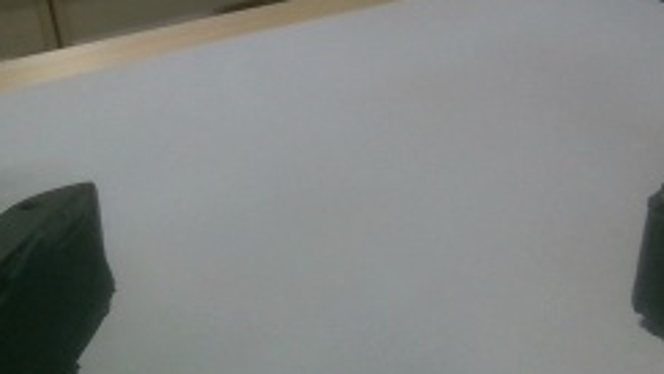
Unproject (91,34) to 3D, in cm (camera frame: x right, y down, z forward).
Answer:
(-62.3, -39.6, 150.1)

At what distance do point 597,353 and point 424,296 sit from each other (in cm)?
7.0

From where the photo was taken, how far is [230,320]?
0.24m

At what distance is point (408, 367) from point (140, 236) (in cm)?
13.9

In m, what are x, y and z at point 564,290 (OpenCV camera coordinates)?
(0.103, 0.046, 0.267)

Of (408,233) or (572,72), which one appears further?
(572,72)

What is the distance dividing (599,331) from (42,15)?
4.860ft

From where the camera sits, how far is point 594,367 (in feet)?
0.77

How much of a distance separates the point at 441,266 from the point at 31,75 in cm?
35.9

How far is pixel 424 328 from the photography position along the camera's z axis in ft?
0.81

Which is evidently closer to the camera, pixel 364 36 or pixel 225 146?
pixel 225 146

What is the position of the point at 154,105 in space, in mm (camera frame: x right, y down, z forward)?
(-116, -53, 381)

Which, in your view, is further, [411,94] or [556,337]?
[411,94]

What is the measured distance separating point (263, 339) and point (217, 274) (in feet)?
0.14

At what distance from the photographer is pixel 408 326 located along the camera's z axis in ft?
0.81

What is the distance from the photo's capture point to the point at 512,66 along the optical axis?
1.488ft

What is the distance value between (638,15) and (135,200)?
488mm

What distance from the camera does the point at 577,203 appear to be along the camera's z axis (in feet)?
1.05

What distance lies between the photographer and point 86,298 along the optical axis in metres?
0.09

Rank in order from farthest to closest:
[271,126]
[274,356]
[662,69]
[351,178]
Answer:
[662,69] > [271,126] > [351,178] > [274,356]

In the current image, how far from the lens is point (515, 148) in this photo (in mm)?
360

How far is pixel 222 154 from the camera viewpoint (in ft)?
1.12

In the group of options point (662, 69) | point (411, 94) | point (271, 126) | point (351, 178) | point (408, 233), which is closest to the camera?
point (408, 233)
